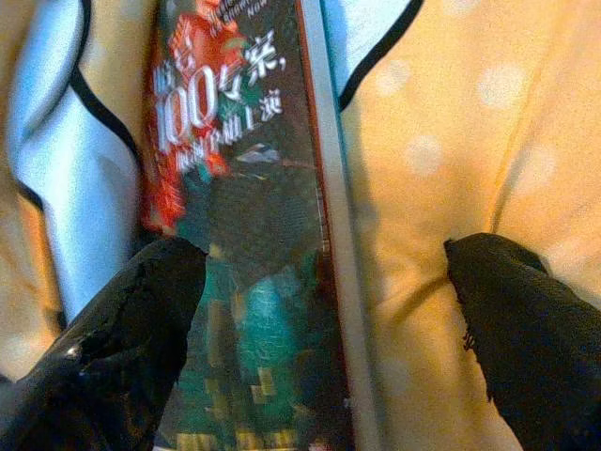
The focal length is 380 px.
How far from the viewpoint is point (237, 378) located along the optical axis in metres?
0.124

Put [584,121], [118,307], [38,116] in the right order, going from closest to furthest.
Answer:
1. [118,307]
2. [584,121]
3. [38,116]

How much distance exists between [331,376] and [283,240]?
4.0 centimetres

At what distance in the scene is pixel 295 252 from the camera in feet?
0.364

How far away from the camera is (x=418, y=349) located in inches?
4.12

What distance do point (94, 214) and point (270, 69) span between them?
0.323 ft

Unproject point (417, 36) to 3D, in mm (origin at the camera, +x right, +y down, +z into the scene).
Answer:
(33, -53, 108)

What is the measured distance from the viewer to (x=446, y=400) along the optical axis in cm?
9.9

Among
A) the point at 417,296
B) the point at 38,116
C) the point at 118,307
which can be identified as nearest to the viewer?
the point at 118,307

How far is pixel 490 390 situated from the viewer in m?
0.082

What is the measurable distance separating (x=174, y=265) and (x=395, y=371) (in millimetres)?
67

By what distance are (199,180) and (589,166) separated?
118mm

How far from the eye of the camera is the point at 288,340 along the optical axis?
0.111 meters

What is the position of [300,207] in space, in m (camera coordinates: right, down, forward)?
(0.000, -0.005, 0.111)

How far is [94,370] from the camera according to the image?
0.188 feet

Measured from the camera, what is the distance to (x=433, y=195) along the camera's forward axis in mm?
104

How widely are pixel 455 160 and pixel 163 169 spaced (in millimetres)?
116

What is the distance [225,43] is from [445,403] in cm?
13.3

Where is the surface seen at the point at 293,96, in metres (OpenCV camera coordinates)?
(-0.002, -0.038, 0.112)

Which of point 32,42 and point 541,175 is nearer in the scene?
point 541,175

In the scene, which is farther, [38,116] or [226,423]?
[38,116]

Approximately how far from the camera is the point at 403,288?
108mm

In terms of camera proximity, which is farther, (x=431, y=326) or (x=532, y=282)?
(x=431, y=326)
